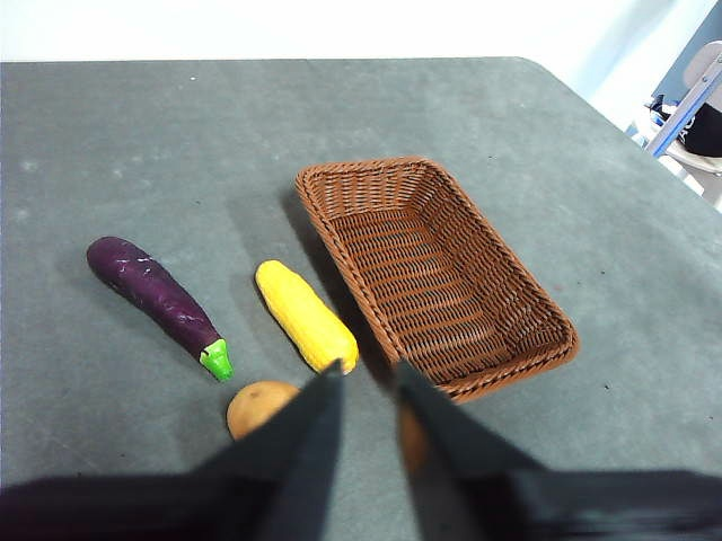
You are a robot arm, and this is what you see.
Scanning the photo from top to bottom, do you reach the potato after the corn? yes
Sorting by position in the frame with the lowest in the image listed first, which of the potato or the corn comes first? the potato
